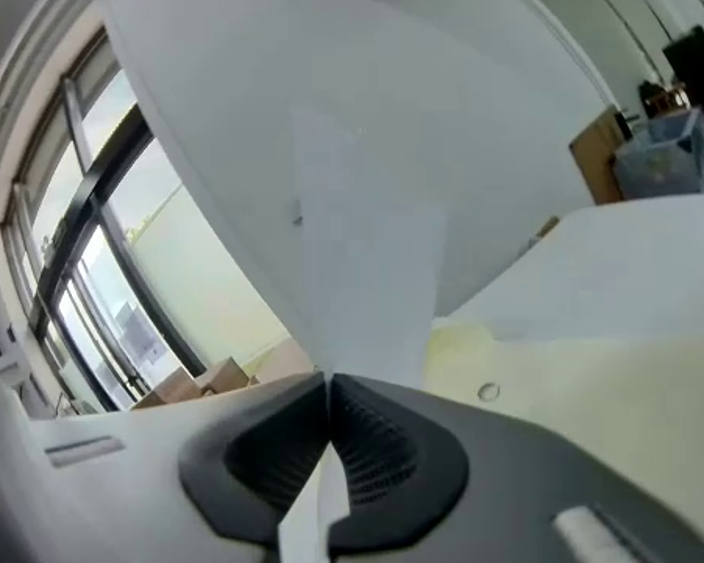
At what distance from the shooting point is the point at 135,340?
150.2 centimetres

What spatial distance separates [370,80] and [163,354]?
228.2cm

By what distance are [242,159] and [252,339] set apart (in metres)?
1.113

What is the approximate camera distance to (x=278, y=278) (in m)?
1.034

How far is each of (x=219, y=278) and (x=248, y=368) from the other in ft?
2.200

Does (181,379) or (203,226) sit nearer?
(181,379)

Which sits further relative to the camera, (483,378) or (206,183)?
(206,183)

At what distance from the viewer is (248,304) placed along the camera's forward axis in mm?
1418

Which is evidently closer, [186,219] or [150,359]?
[186,219]

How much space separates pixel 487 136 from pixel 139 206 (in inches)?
88.35

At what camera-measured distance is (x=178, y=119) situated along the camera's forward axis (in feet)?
2.850

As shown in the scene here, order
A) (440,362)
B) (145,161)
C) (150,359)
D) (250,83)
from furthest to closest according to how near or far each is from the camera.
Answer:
(150,359) → (145,161) → (250,83) → (440,362)

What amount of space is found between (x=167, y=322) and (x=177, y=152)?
1.190 metres

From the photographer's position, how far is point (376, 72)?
2.727ft

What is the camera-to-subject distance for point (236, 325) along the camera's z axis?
4.793 feet

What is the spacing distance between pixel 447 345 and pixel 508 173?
3.225 feet

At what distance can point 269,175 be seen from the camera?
36.97 inches

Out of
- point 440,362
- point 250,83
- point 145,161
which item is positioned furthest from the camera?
point 145,161

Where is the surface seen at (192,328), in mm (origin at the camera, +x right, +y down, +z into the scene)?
(-1139, 358, 1481)

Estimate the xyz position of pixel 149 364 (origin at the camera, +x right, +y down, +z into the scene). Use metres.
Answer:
(-1.682, 0.737, 1.542)

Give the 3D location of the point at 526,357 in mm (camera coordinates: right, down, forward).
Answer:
(231, 103, 272)

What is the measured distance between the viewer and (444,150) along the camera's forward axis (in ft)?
2.976

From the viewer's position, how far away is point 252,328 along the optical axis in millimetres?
1461
